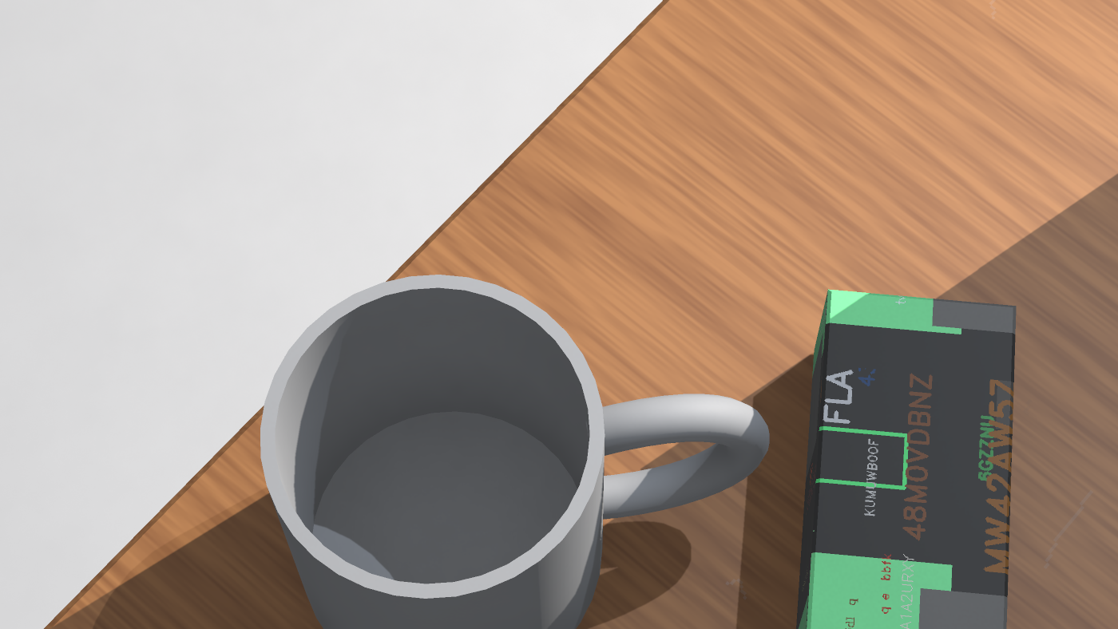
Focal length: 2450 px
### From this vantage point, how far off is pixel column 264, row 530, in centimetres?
Looks like 56.8 cm.

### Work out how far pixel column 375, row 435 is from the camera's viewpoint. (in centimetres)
Around 57.3 cm.

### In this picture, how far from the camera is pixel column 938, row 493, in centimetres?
That's 53.0 cm.

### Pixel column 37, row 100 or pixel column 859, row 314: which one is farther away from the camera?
Pixel column 37, row 100 is further away.

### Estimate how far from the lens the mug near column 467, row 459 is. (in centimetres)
The depth is 57.0 cm.

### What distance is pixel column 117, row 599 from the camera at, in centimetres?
Roughly 56.2 cm from the viewpoint.

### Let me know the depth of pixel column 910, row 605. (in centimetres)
52.0 cm from the camera.

